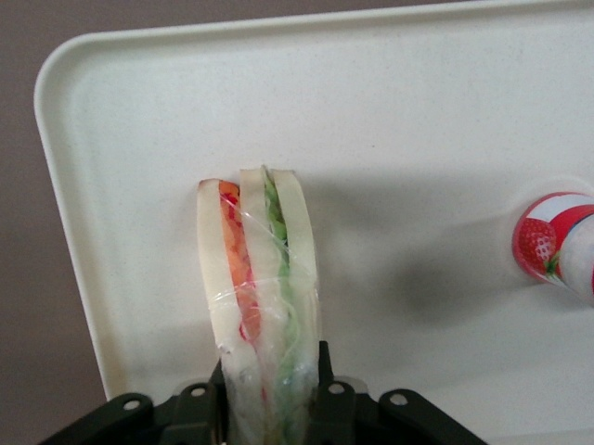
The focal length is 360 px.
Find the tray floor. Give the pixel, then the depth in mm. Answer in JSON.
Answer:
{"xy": [418, 121], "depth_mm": 180}

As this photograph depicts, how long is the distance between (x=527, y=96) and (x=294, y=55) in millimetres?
118

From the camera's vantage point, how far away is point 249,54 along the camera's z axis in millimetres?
170

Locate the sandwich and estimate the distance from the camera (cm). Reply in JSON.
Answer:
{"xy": [260, 296], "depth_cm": 12.5}

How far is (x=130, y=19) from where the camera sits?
0.17 meters

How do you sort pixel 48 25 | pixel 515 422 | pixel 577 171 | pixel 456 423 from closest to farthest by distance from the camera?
pixel 456 423, pixel 48 25, pixel 577 171, pixel 515 422

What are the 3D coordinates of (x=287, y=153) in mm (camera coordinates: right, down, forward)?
(-6, -37, 181)

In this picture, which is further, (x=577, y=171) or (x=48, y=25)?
(x=577, y=171)

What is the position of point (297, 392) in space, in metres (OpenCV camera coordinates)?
(-0.001, 0.055, 0.119)

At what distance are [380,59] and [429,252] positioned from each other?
0.337ft

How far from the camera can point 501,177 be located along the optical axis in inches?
7.41

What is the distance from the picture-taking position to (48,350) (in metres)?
0.20

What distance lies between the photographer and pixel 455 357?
21.3cm

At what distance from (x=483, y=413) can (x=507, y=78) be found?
19.7 centimetres

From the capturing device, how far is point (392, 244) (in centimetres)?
19.4

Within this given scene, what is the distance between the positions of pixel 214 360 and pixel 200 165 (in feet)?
0.36

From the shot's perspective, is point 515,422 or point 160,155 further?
point 515,422

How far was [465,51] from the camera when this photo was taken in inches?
6.82

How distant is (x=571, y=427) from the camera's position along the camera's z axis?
0.752 feet
